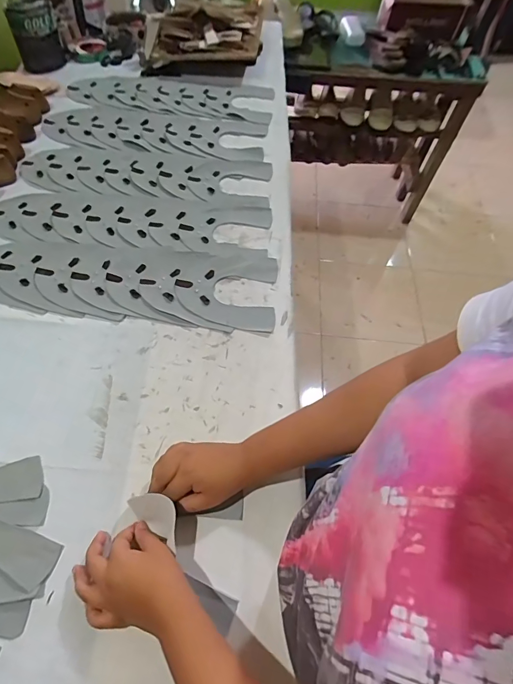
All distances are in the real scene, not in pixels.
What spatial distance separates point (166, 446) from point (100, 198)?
1.710 ft

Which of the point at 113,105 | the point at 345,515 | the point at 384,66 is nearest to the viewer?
the point at 345,515

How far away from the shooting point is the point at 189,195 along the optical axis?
767 millimetres

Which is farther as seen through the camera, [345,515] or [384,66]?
[384,66]

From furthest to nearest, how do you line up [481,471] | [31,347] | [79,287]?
[79,287] → [31,347] → [481,471]

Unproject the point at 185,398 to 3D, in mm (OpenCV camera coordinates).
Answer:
(-102, 81, 531)

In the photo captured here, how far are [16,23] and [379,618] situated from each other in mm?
1307

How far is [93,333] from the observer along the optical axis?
22.64 inches

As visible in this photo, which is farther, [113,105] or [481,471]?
[113,105]

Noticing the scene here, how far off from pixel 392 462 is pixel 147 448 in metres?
0.352

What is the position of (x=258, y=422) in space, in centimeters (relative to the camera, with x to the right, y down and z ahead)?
(-0.1, 11.0, 52.0)

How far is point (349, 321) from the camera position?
5.376ft

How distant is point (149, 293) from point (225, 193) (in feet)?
0.943

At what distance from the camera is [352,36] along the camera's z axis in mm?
1471

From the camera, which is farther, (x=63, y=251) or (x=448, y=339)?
(x=63, y=251)

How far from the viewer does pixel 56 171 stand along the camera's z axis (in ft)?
2.553

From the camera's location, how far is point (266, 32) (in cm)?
117.3

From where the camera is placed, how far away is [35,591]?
38.3 cm

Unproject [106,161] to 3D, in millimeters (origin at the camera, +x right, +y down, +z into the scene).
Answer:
(-317, -373, 804)

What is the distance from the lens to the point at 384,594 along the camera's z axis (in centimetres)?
17.3

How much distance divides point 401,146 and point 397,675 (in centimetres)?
201.2

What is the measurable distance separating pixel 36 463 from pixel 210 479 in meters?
0.232

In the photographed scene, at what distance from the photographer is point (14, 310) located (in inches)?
22.79
